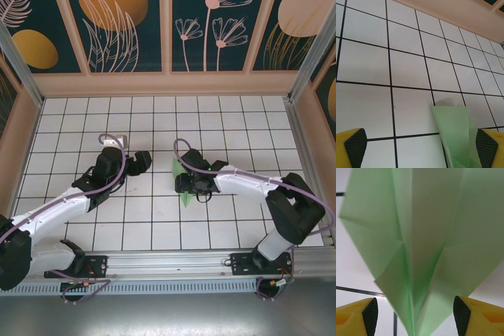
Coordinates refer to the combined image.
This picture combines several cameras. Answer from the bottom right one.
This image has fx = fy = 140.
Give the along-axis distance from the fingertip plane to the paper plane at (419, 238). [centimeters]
The paper plane at (419, 238) is 4.3 cm ahead.

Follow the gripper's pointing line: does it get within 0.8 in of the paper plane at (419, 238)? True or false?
false

